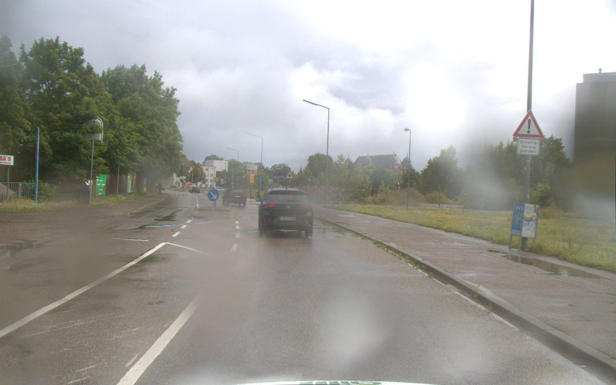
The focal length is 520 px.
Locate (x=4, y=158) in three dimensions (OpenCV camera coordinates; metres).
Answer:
(-15.73, -1.52, 26.44)

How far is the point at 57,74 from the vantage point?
1211 inches

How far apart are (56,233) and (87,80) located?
60.4 ft

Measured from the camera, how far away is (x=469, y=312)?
682cm

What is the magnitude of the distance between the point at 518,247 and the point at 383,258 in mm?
5099

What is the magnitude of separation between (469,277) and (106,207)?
89.3ft

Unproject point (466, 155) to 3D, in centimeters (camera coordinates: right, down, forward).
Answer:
(442, -94, 1489)

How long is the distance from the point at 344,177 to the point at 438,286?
200ft

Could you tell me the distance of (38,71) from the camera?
30316mm

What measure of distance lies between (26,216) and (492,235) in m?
19.5

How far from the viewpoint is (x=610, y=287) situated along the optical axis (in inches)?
331

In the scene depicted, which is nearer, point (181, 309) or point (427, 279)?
point (181, 309)

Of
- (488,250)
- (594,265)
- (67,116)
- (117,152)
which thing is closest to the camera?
(594,265)

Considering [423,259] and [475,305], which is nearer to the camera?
[475,305]

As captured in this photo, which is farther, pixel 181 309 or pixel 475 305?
pixel 475 305

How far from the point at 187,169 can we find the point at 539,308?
21.1 metres

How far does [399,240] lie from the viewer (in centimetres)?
1630

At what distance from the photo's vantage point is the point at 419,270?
10.6 metres

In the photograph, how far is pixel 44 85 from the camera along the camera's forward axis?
104 ft

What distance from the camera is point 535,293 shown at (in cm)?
779

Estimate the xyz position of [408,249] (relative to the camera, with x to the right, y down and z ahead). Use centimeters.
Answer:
(255, 152, 1374)

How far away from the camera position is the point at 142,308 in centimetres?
672

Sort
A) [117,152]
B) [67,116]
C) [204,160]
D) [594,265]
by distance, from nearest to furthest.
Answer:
[594,265] < [204,160] < [67,116] < [117,152]
